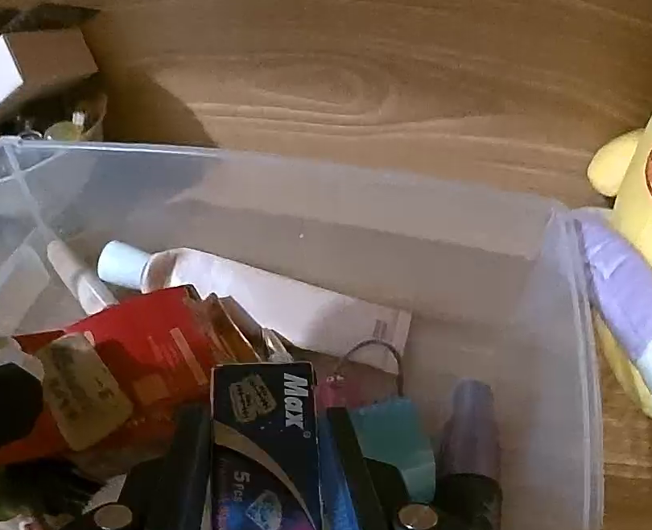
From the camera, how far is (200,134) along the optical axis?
305mm

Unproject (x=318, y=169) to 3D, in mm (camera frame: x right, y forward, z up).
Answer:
(-2, 183, 35)

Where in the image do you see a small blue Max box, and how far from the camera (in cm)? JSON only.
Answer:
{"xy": [265, 454], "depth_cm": 11.4}

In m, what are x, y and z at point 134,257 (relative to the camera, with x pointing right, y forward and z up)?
(-0.088, 0.218, 0.004)

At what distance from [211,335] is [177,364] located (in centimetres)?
2.0

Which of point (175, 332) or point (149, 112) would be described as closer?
point (175, 332)

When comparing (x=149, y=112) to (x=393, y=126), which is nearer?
(x=393, y=126)

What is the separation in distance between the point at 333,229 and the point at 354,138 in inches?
4.07

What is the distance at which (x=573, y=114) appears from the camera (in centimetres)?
24.0

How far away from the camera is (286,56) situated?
260 mm

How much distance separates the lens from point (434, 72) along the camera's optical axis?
0.810 feet

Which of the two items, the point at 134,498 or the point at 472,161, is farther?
the point at 472,161

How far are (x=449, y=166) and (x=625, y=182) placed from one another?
11.4cm

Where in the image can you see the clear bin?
[582, 331]

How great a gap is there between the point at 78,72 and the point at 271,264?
17.5 cm

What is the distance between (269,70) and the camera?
0.876 feet

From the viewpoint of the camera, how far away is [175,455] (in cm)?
9.3

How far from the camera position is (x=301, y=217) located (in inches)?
7.91

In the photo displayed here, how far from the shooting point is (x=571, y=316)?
136 millimetres
